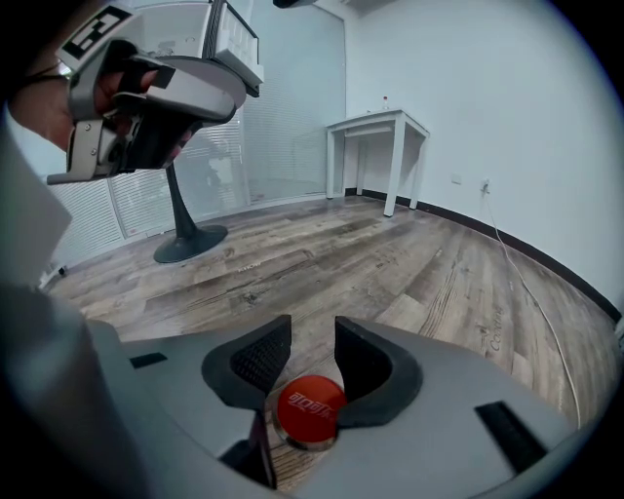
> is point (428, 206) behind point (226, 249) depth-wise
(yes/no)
yes
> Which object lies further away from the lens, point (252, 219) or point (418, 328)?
point (252, 219)
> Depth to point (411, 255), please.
56.3 cm
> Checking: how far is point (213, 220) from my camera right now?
96.8 cm
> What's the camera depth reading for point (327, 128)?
124.6 cm
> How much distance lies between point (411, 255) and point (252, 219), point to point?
95.0 cm
